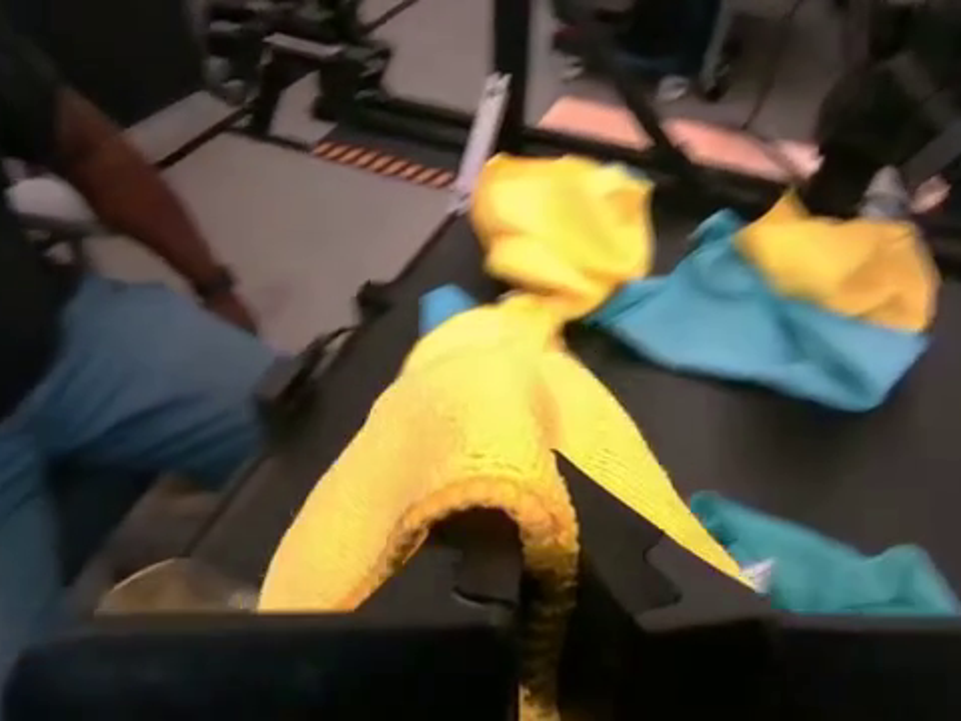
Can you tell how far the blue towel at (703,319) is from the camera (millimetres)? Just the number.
592
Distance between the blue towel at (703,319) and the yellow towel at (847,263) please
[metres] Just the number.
0.123
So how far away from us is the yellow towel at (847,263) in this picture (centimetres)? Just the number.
53.5
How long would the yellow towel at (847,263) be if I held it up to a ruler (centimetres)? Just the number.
17.3
